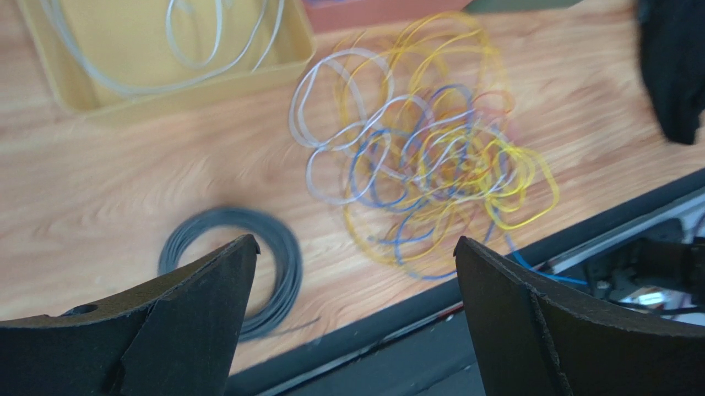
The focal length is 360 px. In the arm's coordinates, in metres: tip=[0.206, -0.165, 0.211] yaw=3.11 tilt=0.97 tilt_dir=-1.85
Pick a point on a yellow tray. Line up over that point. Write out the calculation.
Yellow tray: at (116, 26)
Spot straight below the gripper: (287, 231)
Error right in the picture ≈ -0.143 m
Error up in the picture ≈ 0.169 m
Picture right, in the arm's axes = (cos(yaw), sin(yaw)) = (cos(3.11), sin(3.11)) = (-1.000, 0.032)
Picture up, in the arm's axes = (-sin(yaw), cos(yaw)) = (-0.032, -1.000)
Move = error right × picture right + error up × picture up = -0.143 × (-1.000, 0.032) + 0.169 × (-0.032, -1.000) = (0.138, -0.174) m
New position = tip + move = (0.206, -0.165) + (0.138, -0.174) = (0.344, -0.339) m
Length of the move = √(0.138² + (-0.174)²) = 0.222 m
Lined up before the move (within 0.02 m)? 0.222 ≥ 0.02, so no
